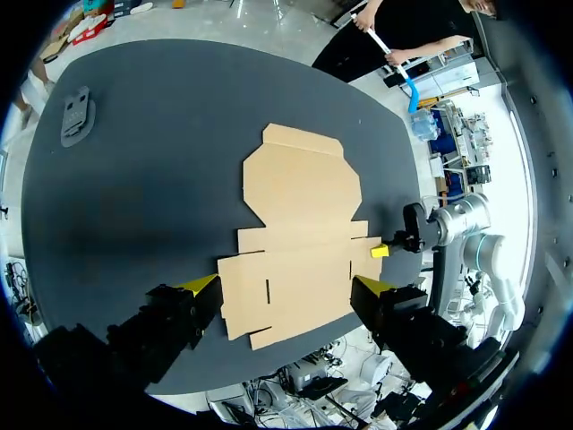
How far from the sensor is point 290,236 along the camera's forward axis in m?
0.32

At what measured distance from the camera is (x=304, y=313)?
32.0 centimetres

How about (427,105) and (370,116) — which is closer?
(370,116)

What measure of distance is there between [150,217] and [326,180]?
12.36 inches

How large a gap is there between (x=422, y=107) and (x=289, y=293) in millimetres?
4358

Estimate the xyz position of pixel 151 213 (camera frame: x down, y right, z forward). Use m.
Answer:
(0.004, -0.186, 0.209)

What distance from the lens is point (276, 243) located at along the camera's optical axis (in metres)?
0.30

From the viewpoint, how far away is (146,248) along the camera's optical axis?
20.1 centimetres

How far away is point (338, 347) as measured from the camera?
4.589 ft

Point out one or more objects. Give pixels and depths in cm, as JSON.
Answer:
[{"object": "box", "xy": [300, 193], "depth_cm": 33.2}]

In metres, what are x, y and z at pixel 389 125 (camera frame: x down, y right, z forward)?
(-0.304, 0.366, 0.560)

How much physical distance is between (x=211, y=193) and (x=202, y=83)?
199 millimetres

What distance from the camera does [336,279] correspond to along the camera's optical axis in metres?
0.36

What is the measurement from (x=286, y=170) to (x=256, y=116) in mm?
112

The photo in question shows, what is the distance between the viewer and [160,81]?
210 mm

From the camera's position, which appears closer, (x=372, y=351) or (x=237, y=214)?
(x=237, y=214)

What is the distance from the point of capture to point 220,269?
9.92 inches

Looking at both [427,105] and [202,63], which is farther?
[427,105]
